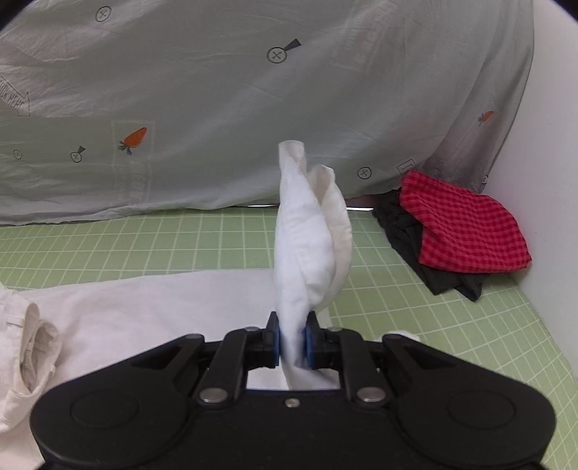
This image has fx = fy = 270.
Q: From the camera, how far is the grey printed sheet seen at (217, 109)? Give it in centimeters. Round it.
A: Approx. 35 cm
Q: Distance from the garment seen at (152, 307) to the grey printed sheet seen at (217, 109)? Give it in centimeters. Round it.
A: Approx. 29 cm
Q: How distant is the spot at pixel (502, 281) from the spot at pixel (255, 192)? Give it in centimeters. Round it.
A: Approx. 52 cm
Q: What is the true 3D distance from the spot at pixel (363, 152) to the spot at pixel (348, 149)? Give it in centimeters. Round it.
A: Approx. 3 cm
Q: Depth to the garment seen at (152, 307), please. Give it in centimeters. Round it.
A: Approx. 27 cm
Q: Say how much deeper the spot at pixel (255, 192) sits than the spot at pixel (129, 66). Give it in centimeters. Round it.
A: Approx. 20 cm
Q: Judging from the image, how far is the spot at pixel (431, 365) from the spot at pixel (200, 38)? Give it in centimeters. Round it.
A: Approx. 41 cm
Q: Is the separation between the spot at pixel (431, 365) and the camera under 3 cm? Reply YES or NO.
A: NO
